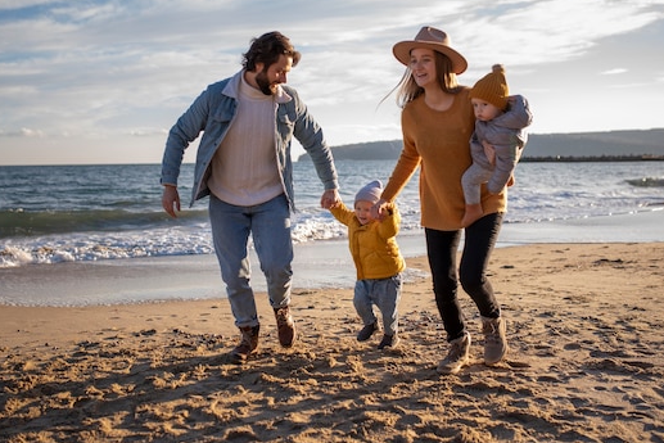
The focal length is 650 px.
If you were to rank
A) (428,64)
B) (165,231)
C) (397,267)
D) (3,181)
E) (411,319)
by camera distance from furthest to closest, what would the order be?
(3,181)
(165,231)
(411,319)
(397,267)
(428,64)

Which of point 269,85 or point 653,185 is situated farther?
point 653,185

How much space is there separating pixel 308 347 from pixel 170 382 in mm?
1110

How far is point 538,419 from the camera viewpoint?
10.3ft

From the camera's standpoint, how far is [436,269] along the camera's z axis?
398 centimetres

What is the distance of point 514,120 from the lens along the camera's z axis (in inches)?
138

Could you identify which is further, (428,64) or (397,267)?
(397,267)

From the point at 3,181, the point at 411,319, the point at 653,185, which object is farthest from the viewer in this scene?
the point at 3,181

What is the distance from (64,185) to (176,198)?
31605 millimetres

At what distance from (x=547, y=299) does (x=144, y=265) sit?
5.42 meters

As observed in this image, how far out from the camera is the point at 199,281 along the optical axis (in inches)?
297

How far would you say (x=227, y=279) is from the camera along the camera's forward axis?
4.33 meters

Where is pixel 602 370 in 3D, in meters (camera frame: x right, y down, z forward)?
(1.59, 0.87, 3.89)

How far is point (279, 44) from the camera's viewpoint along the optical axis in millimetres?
4045

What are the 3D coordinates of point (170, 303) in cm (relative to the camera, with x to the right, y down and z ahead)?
(-160, 81, 635)

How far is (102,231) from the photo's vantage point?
13.9 meters

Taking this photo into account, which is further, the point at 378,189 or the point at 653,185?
the point at 653,185

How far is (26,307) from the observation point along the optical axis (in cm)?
623

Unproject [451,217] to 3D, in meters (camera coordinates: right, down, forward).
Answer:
(0.70, -0.02, 3.83)

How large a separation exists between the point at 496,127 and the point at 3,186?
34070mm

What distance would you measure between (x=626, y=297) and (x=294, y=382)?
3605mm

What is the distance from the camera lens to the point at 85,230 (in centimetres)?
1412

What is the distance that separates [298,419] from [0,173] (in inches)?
2094
